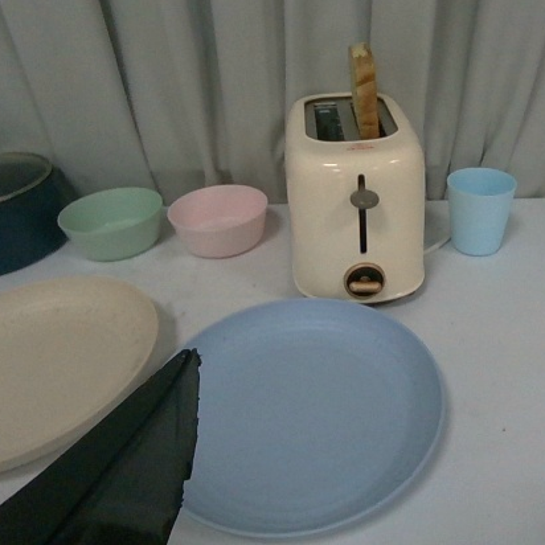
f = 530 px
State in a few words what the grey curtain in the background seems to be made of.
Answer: Woven fabric
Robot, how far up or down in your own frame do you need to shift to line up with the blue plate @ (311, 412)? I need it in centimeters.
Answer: down: 26.5 centimetres
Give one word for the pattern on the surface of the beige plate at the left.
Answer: Speckled
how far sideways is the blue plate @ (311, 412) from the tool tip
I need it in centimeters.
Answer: left: 4.0 centimetres
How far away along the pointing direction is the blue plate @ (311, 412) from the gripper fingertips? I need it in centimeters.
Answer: approx. 21.7 centimetres
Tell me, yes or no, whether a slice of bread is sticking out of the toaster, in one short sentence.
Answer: Yes, a slice of bread is sticking out of the toaster.
